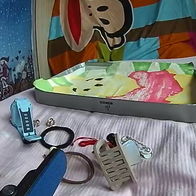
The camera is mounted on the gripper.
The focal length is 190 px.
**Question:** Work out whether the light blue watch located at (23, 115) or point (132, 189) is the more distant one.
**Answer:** The light blue watch located at (23, 115) is the farther one.

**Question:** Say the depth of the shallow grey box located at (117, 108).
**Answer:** The depth is 318 millimetres.

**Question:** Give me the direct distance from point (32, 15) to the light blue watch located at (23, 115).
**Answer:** About 1287 millimetres, straight-line.

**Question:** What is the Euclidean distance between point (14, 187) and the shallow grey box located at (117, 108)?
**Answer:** Around 255 millimetres.

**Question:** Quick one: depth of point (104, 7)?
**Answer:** 1533 millimetres.

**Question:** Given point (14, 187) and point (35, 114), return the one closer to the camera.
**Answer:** Point (14, 187) is closer.

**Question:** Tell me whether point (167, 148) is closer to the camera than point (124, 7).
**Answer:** yes

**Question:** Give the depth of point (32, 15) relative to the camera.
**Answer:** The camera is 1303 millimetres from point (32, 15).

